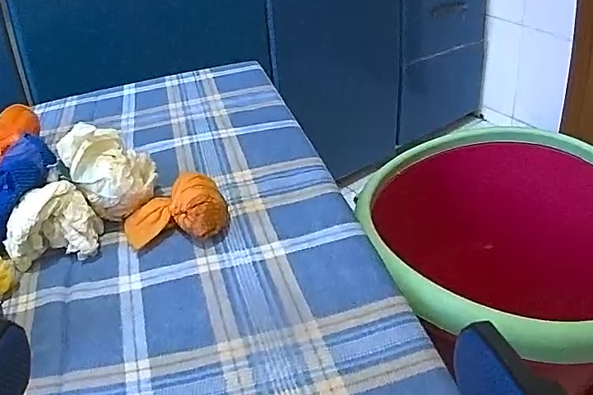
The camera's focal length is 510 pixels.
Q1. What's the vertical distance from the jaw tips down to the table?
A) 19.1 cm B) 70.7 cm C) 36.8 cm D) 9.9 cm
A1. D

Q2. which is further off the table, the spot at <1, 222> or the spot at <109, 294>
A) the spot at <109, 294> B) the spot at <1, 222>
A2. B

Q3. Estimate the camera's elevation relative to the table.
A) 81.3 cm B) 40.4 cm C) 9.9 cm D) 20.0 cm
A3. D

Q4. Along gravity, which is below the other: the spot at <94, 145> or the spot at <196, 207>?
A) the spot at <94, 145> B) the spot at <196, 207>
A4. B

